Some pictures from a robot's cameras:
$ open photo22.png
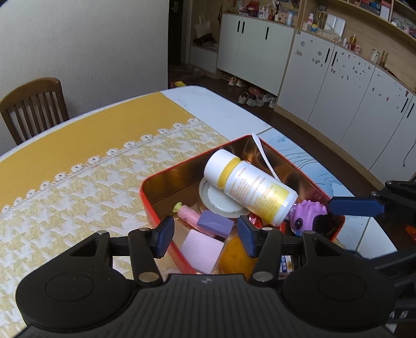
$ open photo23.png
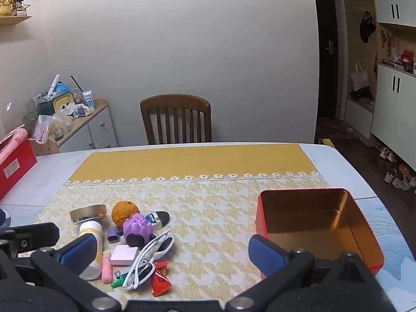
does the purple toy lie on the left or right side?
left
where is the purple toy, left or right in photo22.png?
right
